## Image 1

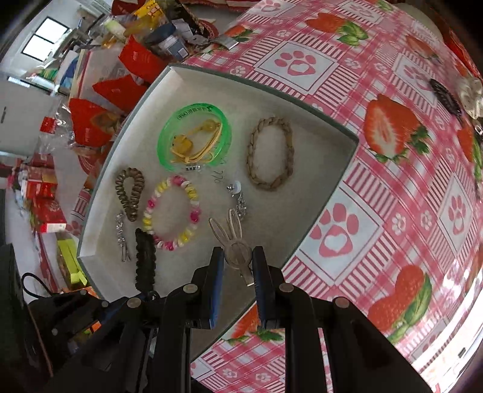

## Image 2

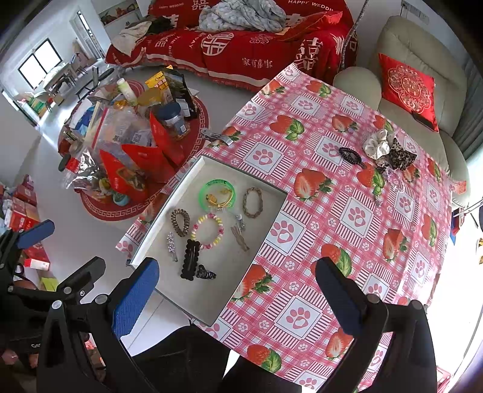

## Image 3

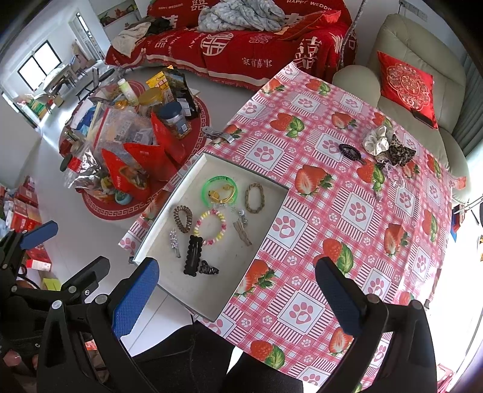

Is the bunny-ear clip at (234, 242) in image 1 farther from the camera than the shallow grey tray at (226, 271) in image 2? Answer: No.
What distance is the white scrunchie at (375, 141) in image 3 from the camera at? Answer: 37.2cm.
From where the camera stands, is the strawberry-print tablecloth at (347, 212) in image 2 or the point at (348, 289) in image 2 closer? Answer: The point at (348, 289) in image 2.
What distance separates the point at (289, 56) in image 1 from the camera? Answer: 15.3cm.
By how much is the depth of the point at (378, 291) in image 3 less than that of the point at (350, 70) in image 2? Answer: 33.5cm.
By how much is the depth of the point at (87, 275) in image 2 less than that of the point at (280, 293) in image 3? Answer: 21.6cm.
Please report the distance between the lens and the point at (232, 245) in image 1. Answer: 12.8cm.
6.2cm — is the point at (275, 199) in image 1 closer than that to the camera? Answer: No.
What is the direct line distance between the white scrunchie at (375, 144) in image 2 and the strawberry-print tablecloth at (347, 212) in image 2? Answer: 21.9cm.
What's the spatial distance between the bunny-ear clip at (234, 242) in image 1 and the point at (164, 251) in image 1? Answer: 8.9cm.
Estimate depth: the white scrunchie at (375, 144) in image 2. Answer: 37.1cm.
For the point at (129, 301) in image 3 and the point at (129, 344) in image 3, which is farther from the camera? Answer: The point at (129, 344) in image 3.
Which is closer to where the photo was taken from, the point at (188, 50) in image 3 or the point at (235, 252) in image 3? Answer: The point at (235, 252) in image 3.
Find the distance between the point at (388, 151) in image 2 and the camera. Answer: 35.4cm.
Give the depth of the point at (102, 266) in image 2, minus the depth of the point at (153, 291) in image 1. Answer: -5.2cm.
